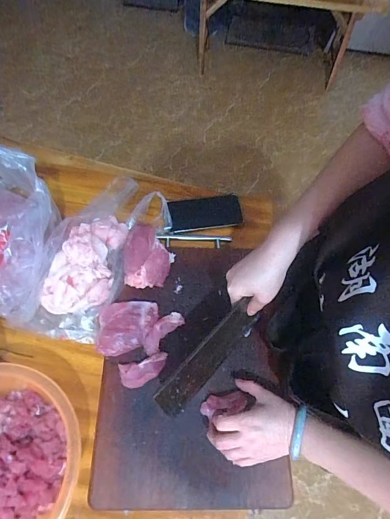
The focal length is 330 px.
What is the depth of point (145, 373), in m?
0.510
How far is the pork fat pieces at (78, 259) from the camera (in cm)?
59.3
